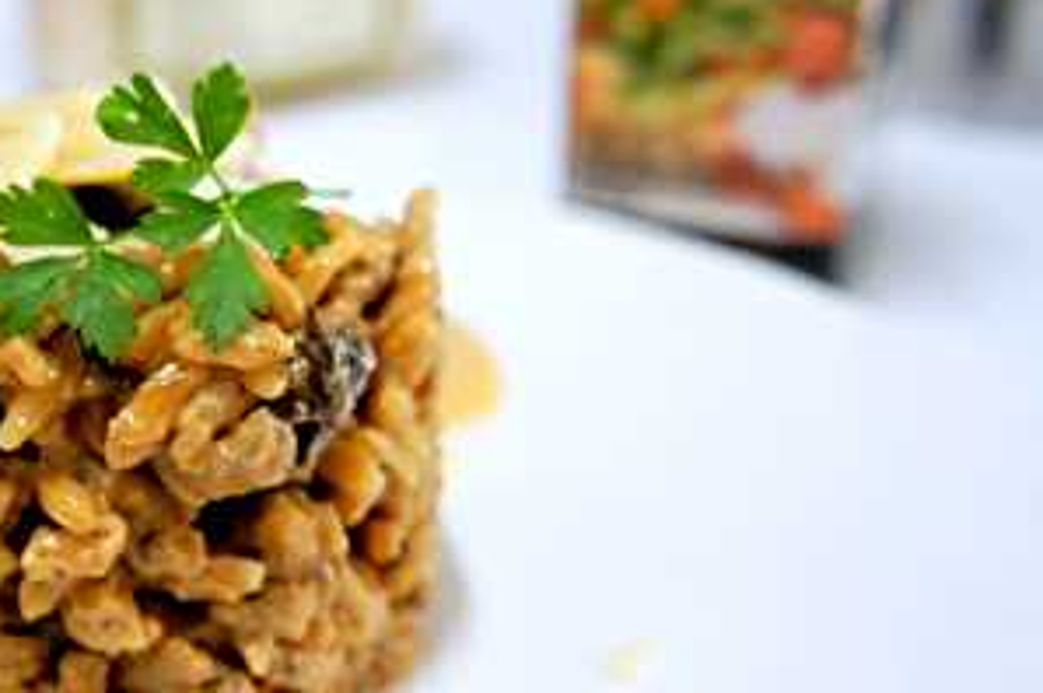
In the actual world, the parsley sprig located at (166, 225) is how far from the mushroom piece located at (327, 386)?
-> 2.5 centimeters.
In the actual world, the risotto mound located at (99, 488) is how far from the green parsley leaf located at (225, 288)?
1: 2.6 centimeters 2: 5.0 centimeters
-> 1
Camera distance of the risotto mound?
1: 14.3 centimeters 2: 20.6 centimeters 3: 42.8 centimeters 4: 29.7 centimeters
-> 4
I'd like to know the width of the green parsley leaf located at (225, 288).
-> 0.8 centimeters.
